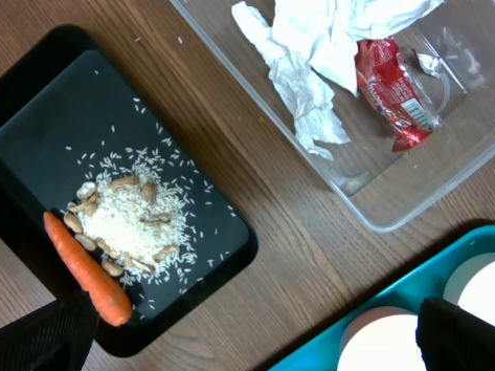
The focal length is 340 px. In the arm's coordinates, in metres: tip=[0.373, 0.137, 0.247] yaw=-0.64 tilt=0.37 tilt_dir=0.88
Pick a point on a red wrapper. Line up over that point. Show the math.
Red wrapper: at (385, 85)
Where the gripper would land: (252, 200)
Offset right in the image ≈ 0.120 m
Offset up in the image ≈ 0.110 m
Image right, in the arm's axes = (cos(yaw), sin(yaw)) = (cos(-0.64), sin(-0.64)) = (0.802, -0.597)
Image up, in the arm's axes = (-sin(yaw), cos(yaw)) = (0.597, 0.802)
Move = offset right * image right + offset up * image up = 0.120 * (0.802, -0.597) + 0.110 * (0.597, 0.802) = (0.162, 0.017) m
Goal = tip + move = (0.373, 0.137) + (0.162, 0.017) = (0.535, 0.154) m
Length of the move = sqrt(0.162^2 + 0.017^2) = 0.163 m
Lined up before the move (within 0.02 m)? 0.163 >= 0.02, so no
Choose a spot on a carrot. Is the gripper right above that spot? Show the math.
Carrot: at (111, 302)
Where the gripper would land: (252, 200)
Offset right in the image ≈ -0.134 m
Offset up in the image ≈ -0.098 m
Image right, in the arm's axes = (cos(yaw), sin(yaw)) = (cos(-0.64), sin(-0.64)) = (0.802, -0.597)
Image up, in the arm's axes = (-sin(yaw), cos(yaw)) = (0.597, 0.802)
Move = offset right * image right + offset up * image up = -0.134 * (0.802, -0.597) + (-0.098) * (0.597, 0.802) = (-0.166, 0.001) m
Goal = tip + move = (0.373, 0.137) + (-0.166, 0.001) = (0.207, 0.138) m
Length of the move = sqrt((-0.166)^2 + 0.001^2) = 0.166 m
Lined up (within 0.02 m)? 0.166 >= 0.02, so no
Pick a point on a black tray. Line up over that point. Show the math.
Black tray: at (52, 106)
Where the gripper would land: (252, 200)
Offset right in the image ≈ -0.196 m
Offset up in the image ≈ 0.091 m
Image right, in the arm's axes = (cos(yaw), sin(yaw)) = (cos(-0.64), sin(-0.64)) = (0.802, -0.597)
Image up, in the arm's axes = (-sin(yaw), cos(yaw)) = (0.597, 0.802)
Move = offset right * image right + offset up * image up = -0.196 * (0.802, -0.597) + 0.091 * (0.597, 0.802) = (-0.103, 0.190) m
Goal = tip + move = (0.373, 0.137) + (-0.103, 0.190) = (0.270, 0.327) m
Length of the move = sqrt((-0.103)^2 + 0.190^2) = 0.216 m
Lined up before the move (within 0.02 m)? 0.216 >= 0.02, so no
